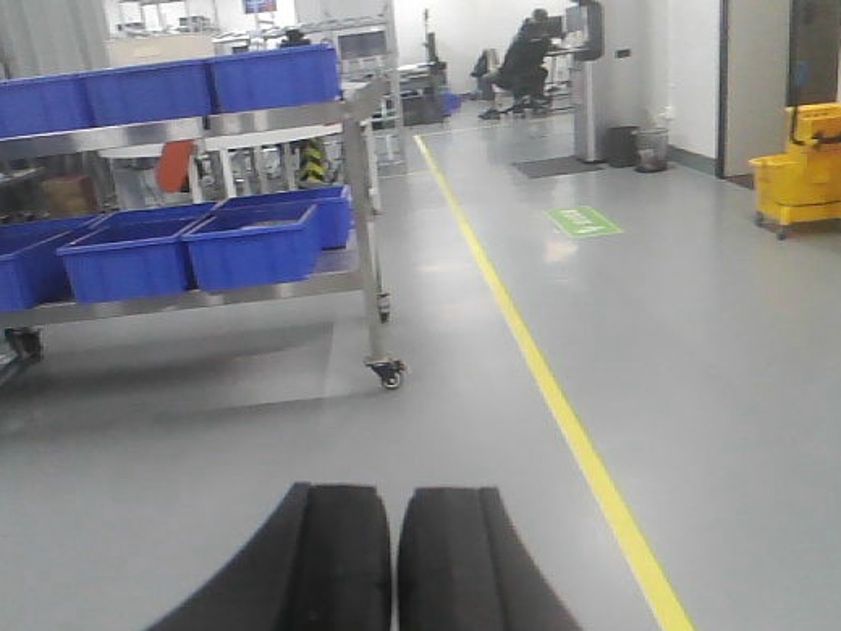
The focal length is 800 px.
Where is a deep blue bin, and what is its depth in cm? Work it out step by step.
Pixel: (169, 89)
Endpoints: (89, 99), (208, 86)
Apparent span = sqrt((208 - 89)^2 + (99 - 86)^2) = 120 px
True span: about 32.4 cm
Distance from the camera = focal length * true span / apparent span = 800 * 32.4 / 120 = 216.0 cm
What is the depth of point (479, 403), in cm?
236.8
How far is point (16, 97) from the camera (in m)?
2.152
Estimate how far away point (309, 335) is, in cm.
311.6
